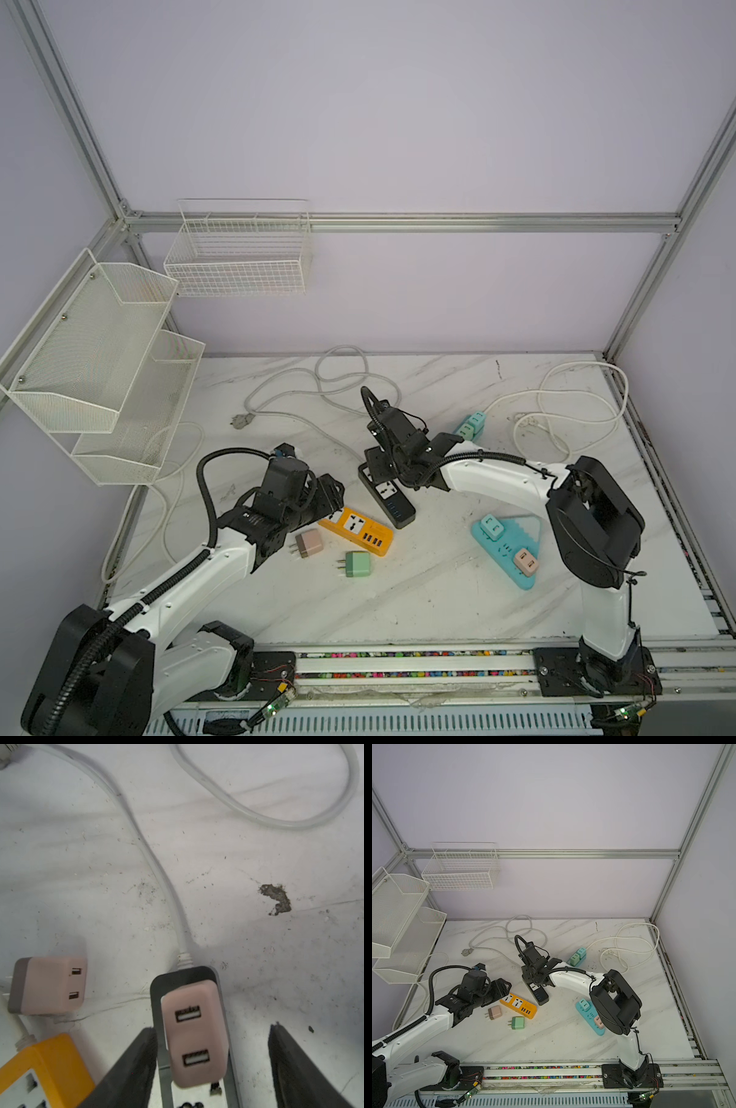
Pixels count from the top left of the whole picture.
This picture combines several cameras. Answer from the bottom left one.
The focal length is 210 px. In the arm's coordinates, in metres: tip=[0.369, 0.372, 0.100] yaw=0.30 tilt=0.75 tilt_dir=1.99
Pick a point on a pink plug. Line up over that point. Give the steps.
Pink plug: pixel (194, 1036)
Going straight down, the gripper lands at: (208, 1036)
Error right in the image: about -0.008 m
Error up in the image: about -0.001 m
Image right, in the arm's axes = (cos(yaw), sin(yaw)) = (cos(0.30), sin(0.30)) = (0.955, 0.296)
Image up, in the arm's axes = (-sin(yaw), cos(yaw)) = (-0.296, 0.955)
Move = error right * image right + error up * image up = -0.008 * (0.955, 0.296) + (-0.001) * (-0.296, 0.955) = (-0.007, -0.003) m
Goal = tip + move = (0.369, 0.372) + (-0.007, -0.003) = (0.362, 0.369) m
Length of the move = sqrt((-0.007)^2 + (-0.003)^2) = 0.008 m
Lined up to begin with (within 0.02 m)? 0.008 < 0.02, so yes
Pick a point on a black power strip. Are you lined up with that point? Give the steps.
Black power strip: pixel (187, 972)
Going straight down, the gripper lands at: (208, 1036)
Error right in the image: about -0.021 m
Error up in the image: about 0.028 m
Image right, in the arm's axes = (cos(yaw), sin(yaw)) = (cos(0.30), sin(0.30)) = (0.955, 0.296)
Image up, in the arm's axes = (-sin(yaw), cos(yaw)) = (-0.296, 0.955)
Move = error right * image right + error up * image up = -0.021 * (0.955, 0.296) + 0.028 * (-0.296, 0.955) = (-0.028, 0.021) m
Goal = tip + move = (0.369, 0.372) + (-0.028, 0.021) = (0.341, 0.393) m
Length of the move = sqrt((-0.028)^2 + 0.021^2) = 0.035 m
Lined up (within 0.02 m)? 0.035 >= 0.02, so no
